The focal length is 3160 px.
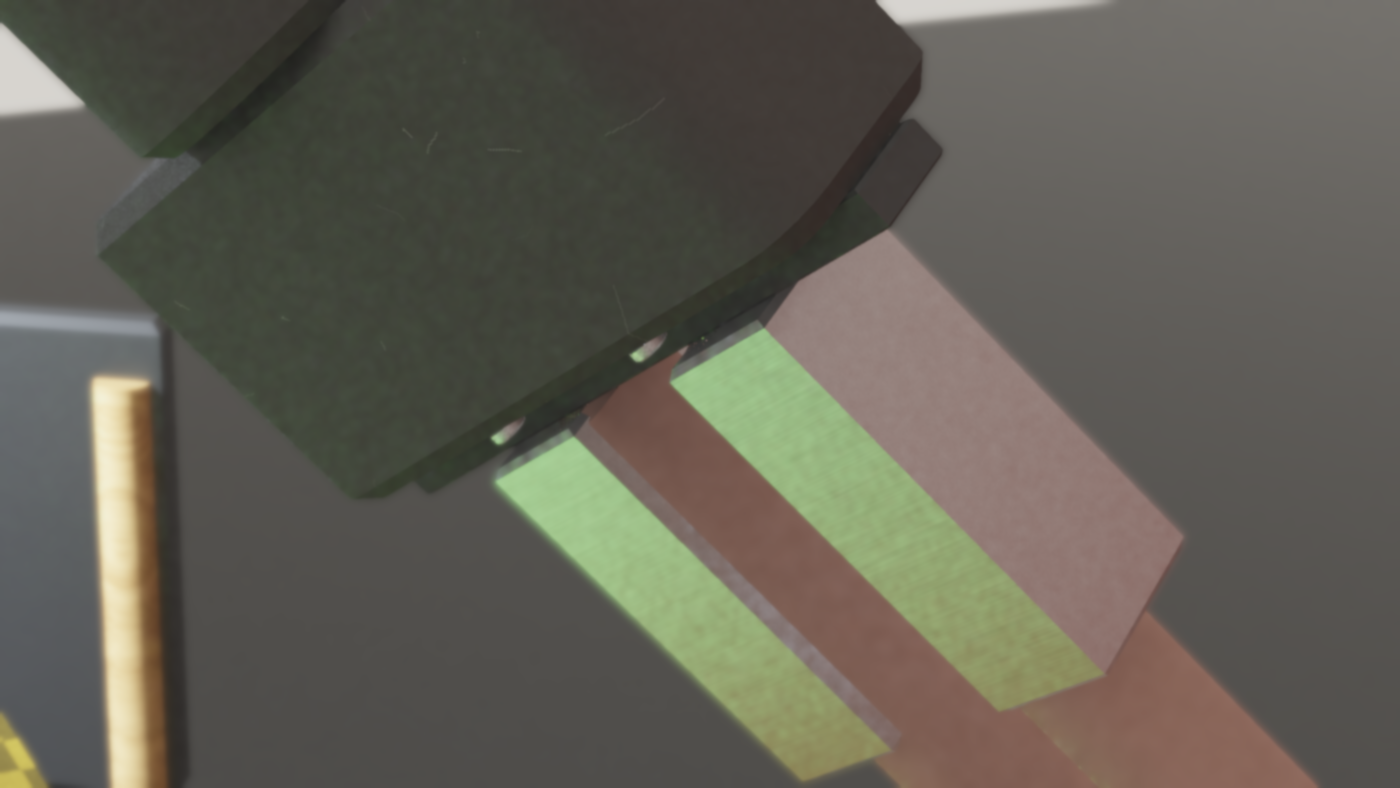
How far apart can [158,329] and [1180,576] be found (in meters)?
2.019

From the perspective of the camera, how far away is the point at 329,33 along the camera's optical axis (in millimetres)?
359

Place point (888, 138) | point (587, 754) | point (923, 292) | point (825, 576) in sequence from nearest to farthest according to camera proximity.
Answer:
point (888, 138) → point (923, 292) → point (825, 576) → point (587, 754)

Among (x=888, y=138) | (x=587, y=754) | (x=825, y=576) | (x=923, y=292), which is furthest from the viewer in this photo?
(x=587, y=754)

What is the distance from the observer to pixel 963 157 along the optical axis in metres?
4.896

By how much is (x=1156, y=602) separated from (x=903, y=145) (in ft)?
9.945

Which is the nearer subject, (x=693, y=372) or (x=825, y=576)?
(x=693, y=372)

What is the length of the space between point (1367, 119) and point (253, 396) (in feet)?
16.061

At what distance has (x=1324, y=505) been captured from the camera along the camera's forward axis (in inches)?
141.80

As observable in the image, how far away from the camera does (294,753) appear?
2.973 m

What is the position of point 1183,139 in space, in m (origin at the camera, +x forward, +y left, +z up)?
(5.019, -0.769, 0.405)

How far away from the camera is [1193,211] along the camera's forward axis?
4656 mm

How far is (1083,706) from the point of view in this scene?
0.389 m

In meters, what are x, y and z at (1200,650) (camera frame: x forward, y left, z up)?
(3.230, -0.512, -0.262)

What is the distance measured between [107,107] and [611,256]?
2.50 inches

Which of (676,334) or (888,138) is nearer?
(888,138)

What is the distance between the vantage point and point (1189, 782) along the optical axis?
0.393 m

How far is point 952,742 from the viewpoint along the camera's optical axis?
415 mm

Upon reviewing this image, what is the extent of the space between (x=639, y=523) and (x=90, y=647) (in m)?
1.260

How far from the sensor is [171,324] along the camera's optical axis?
0.415 metres

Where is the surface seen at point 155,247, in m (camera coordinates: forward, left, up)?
(0.404, 0.070, 0.019)

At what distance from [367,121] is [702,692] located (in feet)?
9.088
